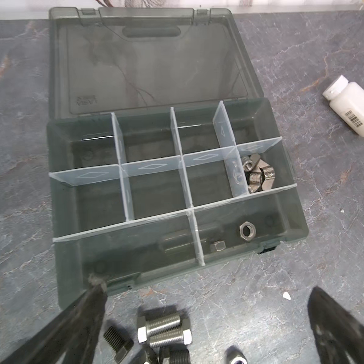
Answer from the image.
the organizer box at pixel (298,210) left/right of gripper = right
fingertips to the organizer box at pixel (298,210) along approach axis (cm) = 16.8
